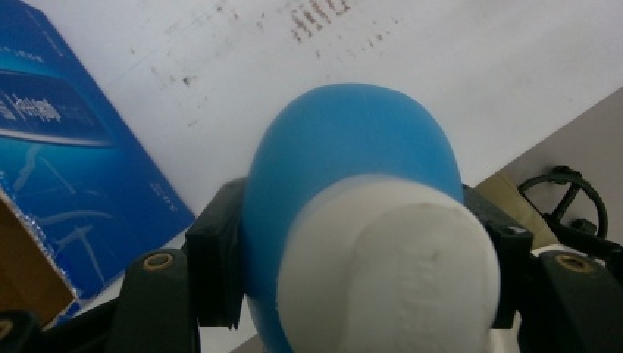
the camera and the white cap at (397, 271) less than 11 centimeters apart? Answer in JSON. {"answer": true}
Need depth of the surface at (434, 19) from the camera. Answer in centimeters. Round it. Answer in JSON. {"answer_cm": 32}
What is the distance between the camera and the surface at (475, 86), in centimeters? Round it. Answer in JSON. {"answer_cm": 33}
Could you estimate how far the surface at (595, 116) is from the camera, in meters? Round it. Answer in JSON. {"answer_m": 0.95}
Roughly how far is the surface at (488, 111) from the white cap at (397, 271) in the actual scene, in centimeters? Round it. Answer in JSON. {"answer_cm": 33}
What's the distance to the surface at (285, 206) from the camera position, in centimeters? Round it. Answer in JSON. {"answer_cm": 8}
